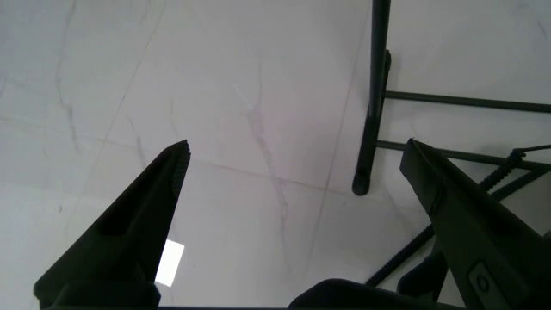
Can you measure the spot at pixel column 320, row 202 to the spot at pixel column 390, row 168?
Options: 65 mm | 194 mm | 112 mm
194 mm
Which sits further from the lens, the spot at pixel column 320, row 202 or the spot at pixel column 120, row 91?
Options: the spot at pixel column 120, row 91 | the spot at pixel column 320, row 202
the spot at pixel column 120, row 91
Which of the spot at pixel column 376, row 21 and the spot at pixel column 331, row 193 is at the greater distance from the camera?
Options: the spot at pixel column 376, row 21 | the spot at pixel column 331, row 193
the spot at pixel column 331, row 193
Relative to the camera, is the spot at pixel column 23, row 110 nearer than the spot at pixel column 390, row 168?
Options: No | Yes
No
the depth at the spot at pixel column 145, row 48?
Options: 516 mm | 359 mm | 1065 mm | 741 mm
1065 mm
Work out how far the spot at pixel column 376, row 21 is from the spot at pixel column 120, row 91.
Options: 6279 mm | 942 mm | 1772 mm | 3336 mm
942 mm
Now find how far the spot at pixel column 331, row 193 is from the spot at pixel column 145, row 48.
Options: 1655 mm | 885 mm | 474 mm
885 mm
